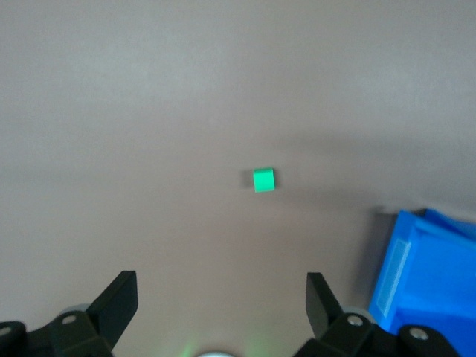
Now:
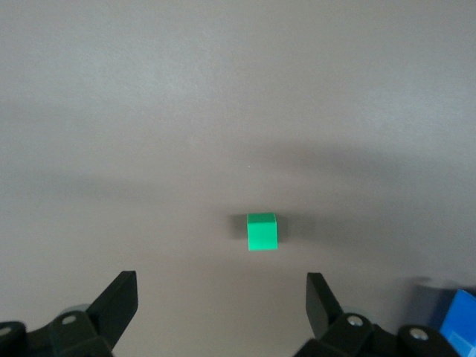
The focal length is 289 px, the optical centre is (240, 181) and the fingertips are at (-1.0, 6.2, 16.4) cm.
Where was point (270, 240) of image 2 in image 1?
[269, 185]
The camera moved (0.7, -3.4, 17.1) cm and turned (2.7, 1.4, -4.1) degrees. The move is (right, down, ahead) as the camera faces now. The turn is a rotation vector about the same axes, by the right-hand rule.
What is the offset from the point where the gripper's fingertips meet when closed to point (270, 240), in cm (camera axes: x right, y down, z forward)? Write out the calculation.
Same point in image 1: (269, 185)
Lens distortion: small
Without the rotation = (269, 185) rotated by (-2.7, -1.4, 4.1) degrees = (261, 200)
Disparity in y = 200 − 240 = -40 px
Pixels from centre = 200 − 181 = 19 px
Depth = (focal length × move down − pixels from centre × move ahead) ÷ disparity = (289 × (-3.4) − 19 × 17.1) ÷ (-40) = (-982.6 − 324.9) ÷ (-40) = -1307.5 ÷ (-40) = 32.7 cm
Right of the camera = (x − centre x) × depth ÷ focal length = (270 − 240) × 32.7 ÷ 289 = 3.4 cm
Down from the camera = (y − centre y) × depth ÷ focal length = (240 − 181) × 32.7 ÷ 289 = 6.7 cm
From the fingertips = (right, down, depth) − fingertips = (3.4, 6.7, 32.7) − (-1.0, 6.2, 16.4) = (4.4, 0.5, 16.3) cm
If I closed now, would that point be between the fingertips? no
